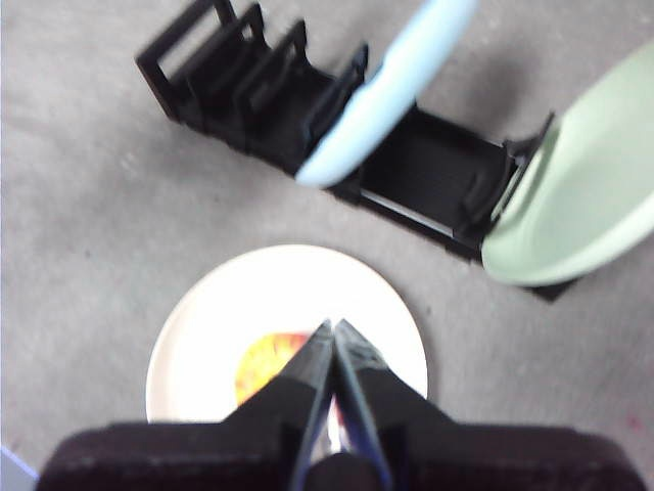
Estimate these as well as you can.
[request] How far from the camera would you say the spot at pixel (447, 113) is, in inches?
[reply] Roughly 17.9 inches.
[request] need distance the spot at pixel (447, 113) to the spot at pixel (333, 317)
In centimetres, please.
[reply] Roughly 23.3 centimetres.
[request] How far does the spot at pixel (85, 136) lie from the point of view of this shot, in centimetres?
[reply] Roughly 47.1 centimetres.
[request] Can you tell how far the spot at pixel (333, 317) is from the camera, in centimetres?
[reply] Roughly 37.8 centimetres.
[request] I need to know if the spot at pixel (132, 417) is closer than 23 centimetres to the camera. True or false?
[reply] False.
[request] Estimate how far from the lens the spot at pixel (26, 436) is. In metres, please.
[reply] Roughly 0.350 metres.
